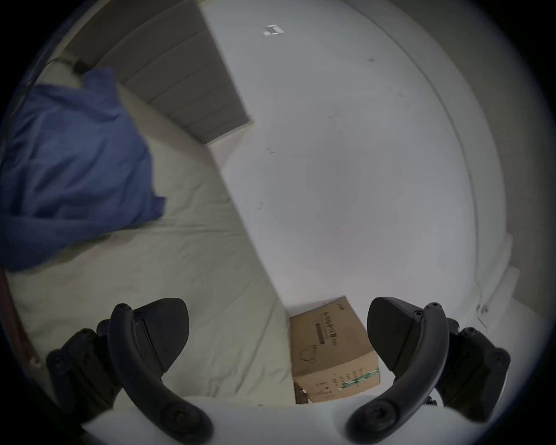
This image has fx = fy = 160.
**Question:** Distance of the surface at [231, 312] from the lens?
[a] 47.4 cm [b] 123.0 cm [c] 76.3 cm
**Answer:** [a] 47.4 cm

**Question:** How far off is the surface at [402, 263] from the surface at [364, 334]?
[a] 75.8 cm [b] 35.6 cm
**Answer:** [a] 75.8 cm

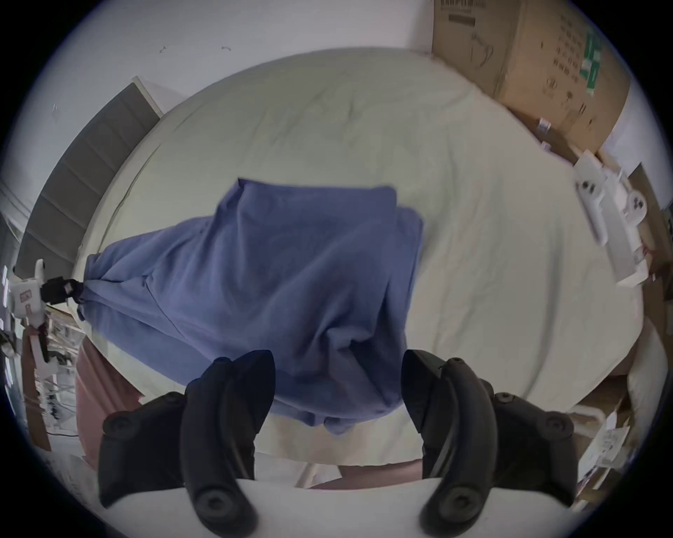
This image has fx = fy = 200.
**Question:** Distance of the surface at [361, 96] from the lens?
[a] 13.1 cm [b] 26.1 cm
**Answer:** [b] 26.1 cm

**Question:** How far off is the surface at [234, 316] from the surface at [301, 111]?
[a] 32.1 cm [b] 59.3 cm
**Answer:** [a] 32.1 cm

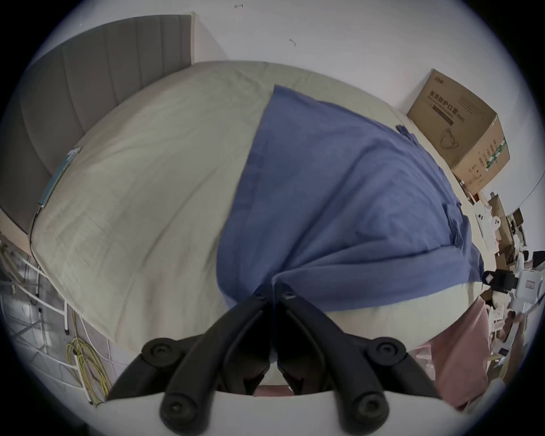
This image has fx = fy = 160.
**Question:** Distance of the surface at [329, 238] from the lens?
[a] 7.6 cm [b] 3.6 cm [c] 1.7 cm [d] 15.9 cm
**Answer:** [d] 15.9 cm

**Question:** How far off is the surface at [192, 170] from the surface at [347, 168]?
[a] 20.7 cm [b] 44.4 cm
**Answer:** [a] 20.7 cm

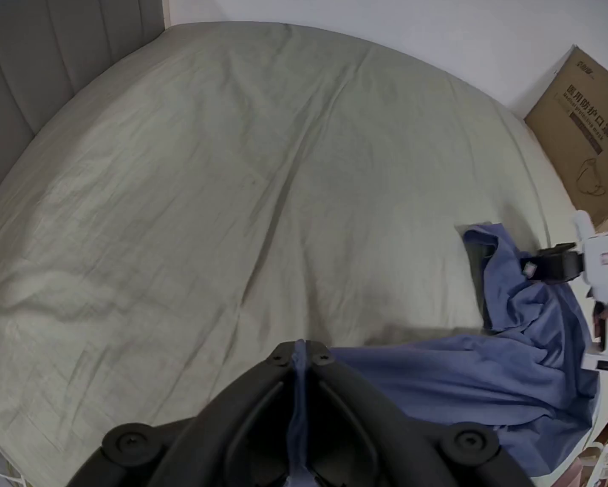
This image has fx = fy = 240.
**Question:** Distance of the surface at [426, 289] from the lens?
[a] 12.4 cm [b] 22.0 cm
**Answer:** [b] 22.0 cm

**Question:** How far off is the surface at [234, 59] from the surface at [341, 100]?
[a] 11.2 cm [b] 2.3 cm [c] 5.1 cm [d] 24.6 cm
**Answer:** [d] 24.6 cm

